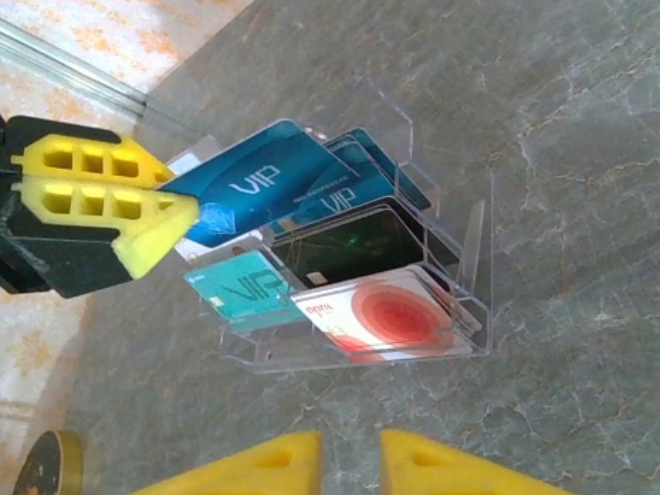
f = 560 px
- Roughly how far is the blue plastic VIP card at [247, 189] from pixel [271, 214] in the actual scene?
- 2.4 cm
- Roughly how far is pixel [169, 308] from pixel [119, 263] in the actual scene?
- 34.5 cm
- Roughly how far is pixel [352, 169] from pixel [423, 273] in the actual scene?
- 5.7 cm
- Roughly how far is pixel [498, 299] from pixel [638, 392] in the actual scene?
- 7.7 cm
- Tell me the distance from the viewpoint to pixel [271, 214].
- 25.0 cm
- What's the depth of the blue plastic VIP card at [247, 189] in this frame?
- 22.9 cm
